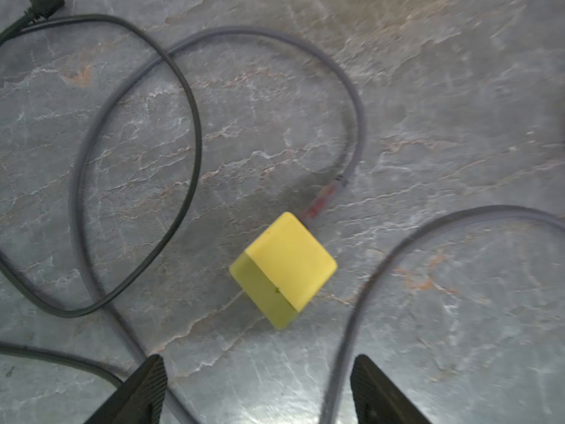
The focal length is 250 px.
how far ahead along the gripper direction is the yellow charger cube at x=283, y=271 The yellow charger cube at x=283, y=271 is 0.042 metres ahead.
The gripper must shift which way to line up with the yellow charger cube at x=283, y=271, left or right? The answer is right.
